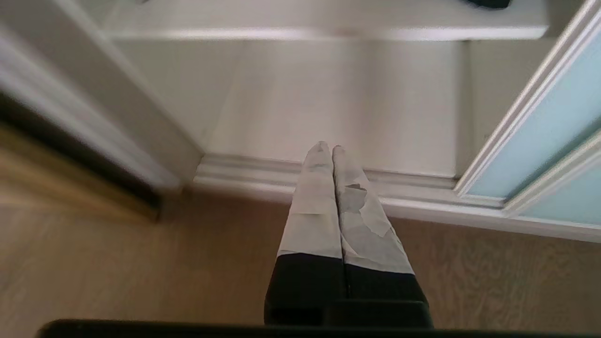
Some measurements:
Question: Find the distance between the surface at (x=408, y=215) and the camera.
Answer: 31.9 in

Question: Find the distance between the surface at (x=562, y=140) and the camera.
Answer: 18.8 in

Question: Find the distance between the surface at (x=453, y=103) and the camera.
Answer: 34.2 in

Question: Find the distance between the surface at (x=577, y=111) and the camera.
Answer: 16.4 in

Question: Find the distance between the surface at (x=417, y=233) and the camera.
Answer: 31.7 in

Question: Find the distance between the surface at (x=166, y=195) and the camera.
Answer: 37.6 in

